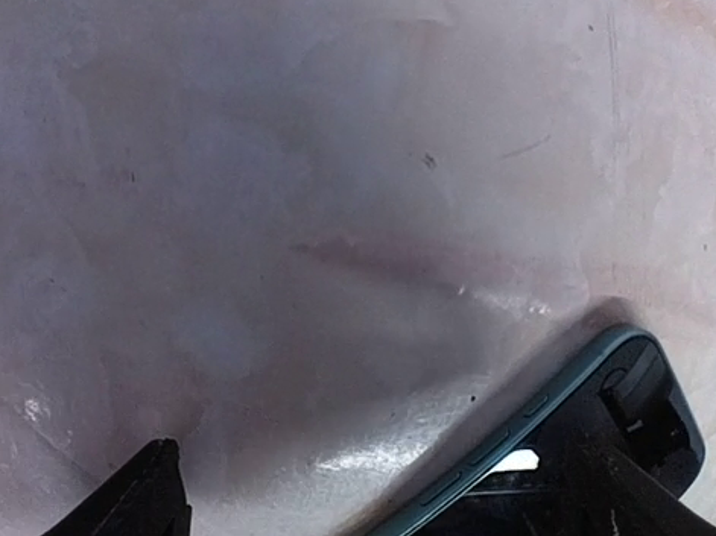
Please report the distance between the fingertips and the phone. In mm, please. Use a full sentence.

The distance separating the phone from the fingertips is 65 millimeters.

